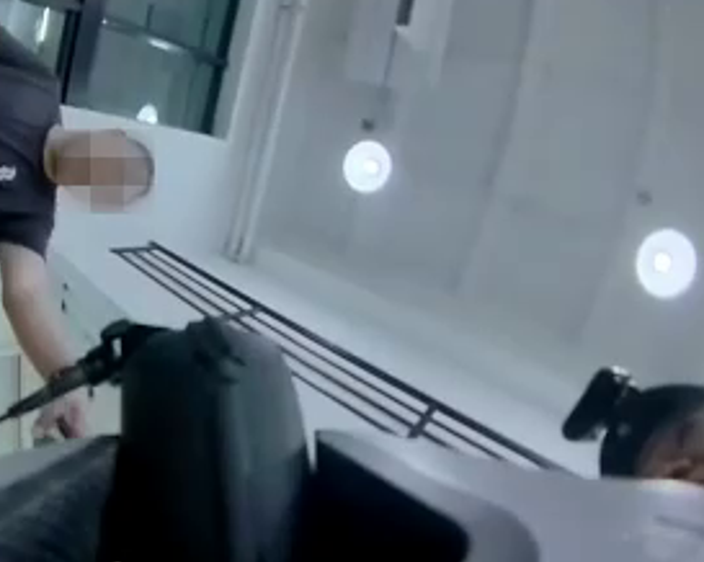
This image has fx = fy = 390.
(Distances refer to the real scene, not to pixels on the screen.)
measured distance the spot at pixel <174, 32> to the spot at pixel <184, 282>: 2.40 m
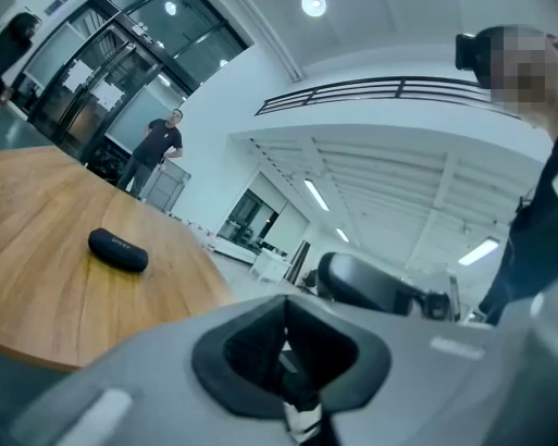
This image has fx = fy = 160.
measured distance the spot at pixel <341, 96> to the spot at pixel <247, 90>: 2.09 m
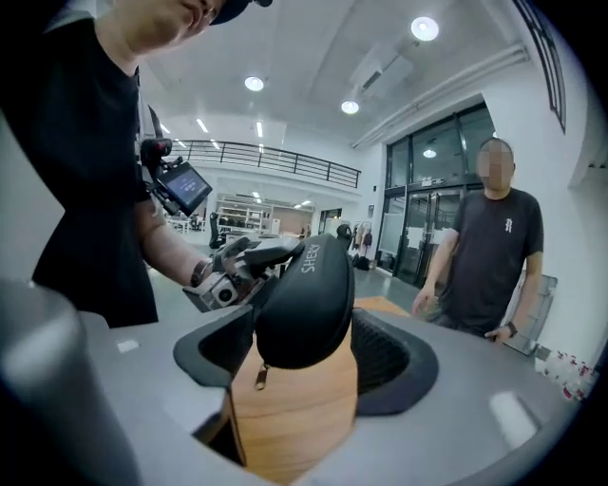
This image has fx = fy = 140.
measured distance the spot at pixel <284, 158> to the spot at pixel <214, 147>: 2.19 m
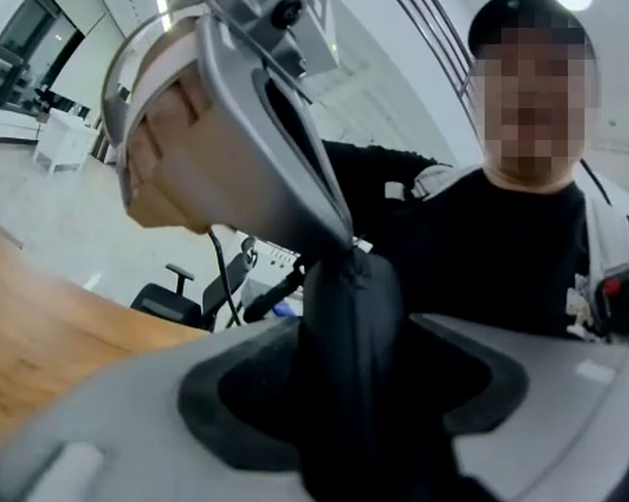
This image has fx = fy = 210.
measured distance the spot at pixel <342, 86> to the spot at pixel <399, 182>: 1.85 m
